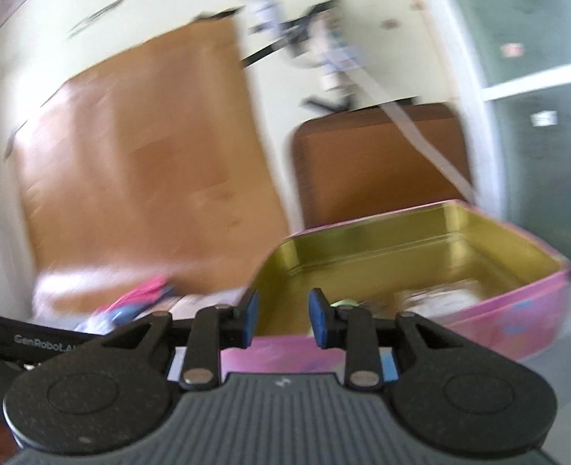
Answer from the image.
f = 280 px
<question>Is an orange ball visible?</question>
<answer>no</answer>
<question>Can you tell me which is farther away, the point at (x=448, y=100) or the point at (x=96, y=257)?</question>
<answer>point at (x=96, y=257)</answer>
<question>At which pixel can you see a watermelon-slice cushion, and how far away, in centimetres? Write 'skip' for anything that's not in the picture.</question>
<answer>skip</answer>
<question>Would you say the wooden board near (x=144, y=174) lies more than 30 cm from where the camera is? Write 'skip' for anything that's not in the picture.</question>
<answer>yes</answer>
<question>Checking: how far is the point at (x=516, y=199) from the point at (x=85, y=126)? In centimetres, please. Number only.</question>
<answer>86.6</answer>
